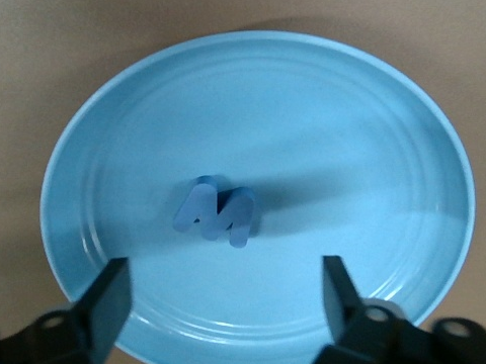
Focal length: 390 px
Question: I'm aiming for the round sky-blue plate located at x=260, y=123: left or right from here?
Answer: right

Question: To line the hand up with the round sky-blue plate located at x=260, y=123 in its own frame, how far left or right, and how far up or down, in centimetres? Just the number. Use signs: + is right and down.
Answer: (1.5, -5.8)

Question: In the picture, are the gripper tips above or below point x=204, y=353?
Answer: above

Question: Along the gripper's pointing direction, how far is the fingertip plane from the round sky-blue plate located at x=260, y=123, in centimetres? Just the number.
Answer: 2.0

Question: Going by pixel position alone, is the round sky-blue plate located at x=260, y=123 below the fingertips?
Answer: no

